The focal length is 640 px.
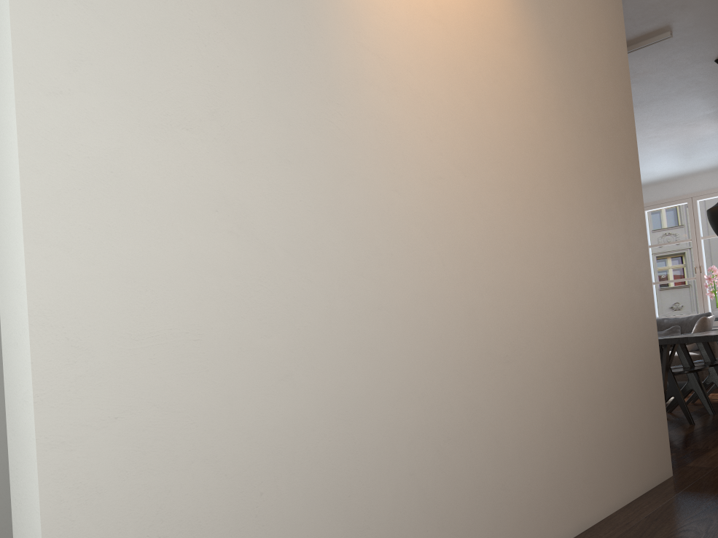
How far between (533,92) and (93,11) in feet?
6.01

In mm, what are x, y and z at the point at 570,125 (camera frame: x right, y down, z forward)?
(924, -624, 2867)

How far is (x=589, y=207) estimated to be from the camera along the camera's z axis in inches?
114

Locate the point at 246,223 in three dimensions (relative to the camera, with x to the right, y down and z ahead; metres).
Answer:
(-0.25, -0.10, 1.48)

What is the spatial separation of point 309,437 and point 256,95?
2.69 feet

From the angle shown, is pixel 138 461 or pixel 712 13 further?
pixel 712 13

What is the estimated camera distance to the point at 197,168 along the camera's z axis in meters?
1.40

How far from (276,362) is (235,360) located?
0.12 m

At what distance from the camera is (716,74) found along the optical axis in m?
5.41

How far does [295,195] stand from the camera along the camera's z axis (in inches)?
63.1

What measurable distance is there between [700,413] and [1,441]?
17.5 ft

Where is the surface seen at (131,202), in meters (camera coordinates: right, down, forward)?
(-0.44, -0.13, 1.28)

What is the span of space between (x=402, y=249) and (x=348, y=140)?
0.35 meters

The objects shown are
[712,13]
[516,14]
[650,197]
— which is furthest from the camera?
[650,197]

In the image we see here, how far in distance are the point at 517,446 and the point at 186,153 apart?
1.48 m

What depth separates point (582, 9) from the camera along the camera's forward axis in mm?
3136

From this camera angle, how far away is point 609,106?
3238 mm

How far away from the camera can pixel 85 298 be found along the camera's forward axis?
1.18 metres

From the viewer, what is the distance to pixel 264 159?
1.55 metres

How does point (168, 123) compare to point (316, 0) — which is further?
point (316, 0)

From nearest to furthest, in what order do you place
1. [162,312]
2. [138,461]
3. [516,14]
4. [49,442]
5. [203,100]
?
1. [49,442]
2. [138,461]
3. [162,312]
4. [203,100]
5. [516,14]

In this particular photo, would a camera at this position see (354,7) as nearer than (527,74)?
Yes

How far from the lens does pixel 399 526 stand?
66.8 inches
